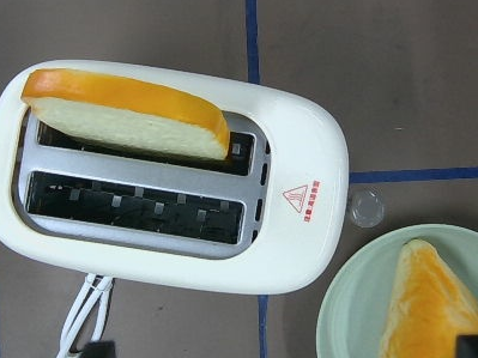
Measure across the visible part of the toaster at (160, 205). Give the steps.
Physical size ~ 12.8 cm
Edge pixels: (149, 281), (181, 72)
Apparent size = sqrt((181 - 149)**2 + (281 - 72)**2) = 211 px
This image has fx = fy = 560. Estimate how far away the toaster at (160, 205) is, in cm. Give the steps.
Distance = focal length * physical size / apparent size = 560 * 12.8 / 211 = 34.0 cm
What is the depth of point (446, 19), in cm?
49.6
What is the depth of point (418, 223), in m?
0.502
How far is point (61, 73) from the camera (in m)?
0.261
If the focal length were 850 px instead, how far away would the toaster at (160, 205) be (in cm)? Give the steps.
Distance = focal length * physical size / apparent size = 850 * 12.8 / 211 = 51.6 cm
